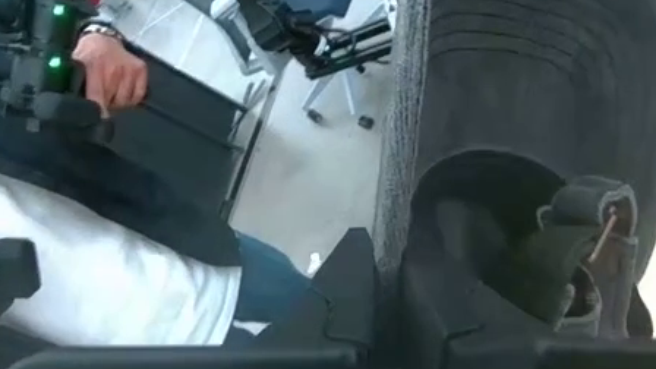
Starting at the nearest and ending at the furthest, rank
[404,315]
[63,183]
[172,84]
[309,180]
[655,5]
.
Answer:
1. [404,315]
2. [655,5]
3. [63,183]
4. [309,180]
5. [172,84]

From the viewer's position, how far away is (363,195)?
75.48 inches

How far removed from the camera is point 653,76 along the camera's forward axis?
0.524 feet

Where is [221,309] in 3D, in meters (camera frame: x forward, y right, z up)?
(0.771, -0.170, -0.200)

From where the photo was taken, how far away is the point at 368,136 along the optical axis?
6.700 feet

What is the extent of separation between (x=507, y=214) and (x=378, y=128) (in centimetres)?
189.9

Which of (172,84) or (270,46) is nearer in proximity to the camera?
(270,46)

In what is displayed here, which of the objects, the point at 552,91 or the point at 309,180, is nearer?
the point at 552,91

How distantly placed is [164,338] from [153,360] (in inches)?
29.24

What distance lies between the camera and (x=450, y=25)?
0.149 meters

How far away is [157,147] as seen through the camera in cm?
246.1

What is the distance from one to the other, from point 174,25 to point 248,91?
1.770 metres

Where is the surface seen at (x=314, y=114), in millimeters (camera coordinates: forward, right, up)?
(2338, -68, 346)

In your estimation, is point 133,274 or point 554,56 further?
point 133,274

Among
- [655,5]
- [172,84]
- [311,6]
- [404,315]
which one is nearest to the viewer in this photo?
[404,315]

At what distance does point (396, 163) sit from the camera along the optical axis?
8.5 centimetres

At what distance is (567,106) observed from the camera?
163 millimetres

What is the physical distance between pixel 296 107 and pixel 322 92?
0.681 feet

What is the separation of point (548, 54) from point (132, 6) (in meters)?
5.036

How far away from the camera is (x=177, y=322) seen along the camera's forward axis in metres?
0.725

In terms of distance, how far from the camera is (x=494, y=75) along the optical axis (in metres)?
0.157

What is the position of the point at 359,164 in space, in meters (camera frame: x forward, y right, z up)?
(2.015, 0.135, 0.086)

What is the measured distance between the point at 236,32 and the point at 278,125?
86.1 centimetres
